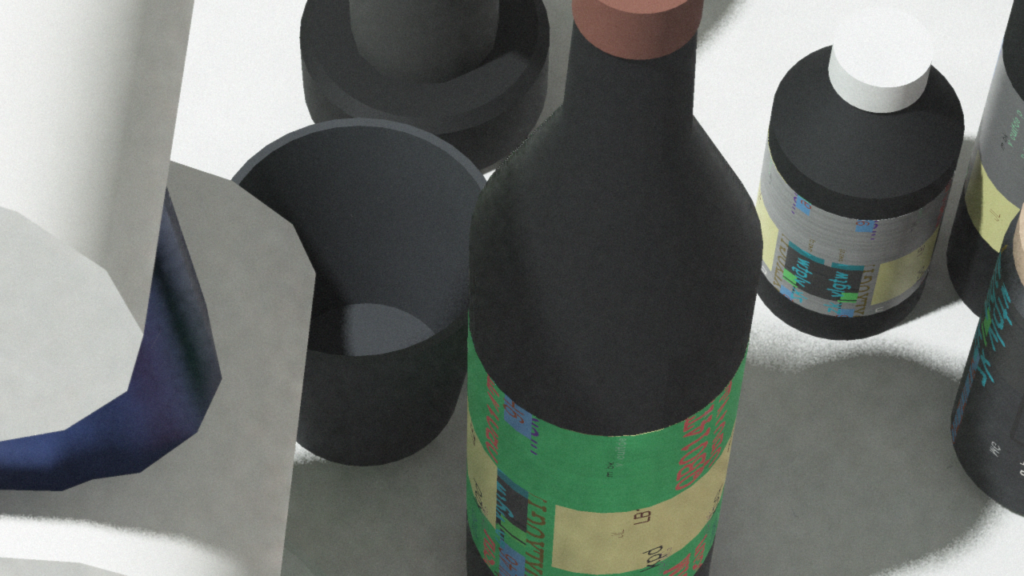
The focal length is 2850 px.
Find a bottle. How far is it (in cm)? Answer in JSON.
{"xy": [857, 178], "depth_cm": 86.6}
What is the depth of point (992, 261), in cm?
91.7
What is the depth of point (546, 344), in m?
0.718
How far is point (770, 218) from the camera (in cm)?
90.9
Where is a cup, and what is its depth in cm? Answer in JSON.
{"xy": [376, 279], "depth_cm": 93.0}
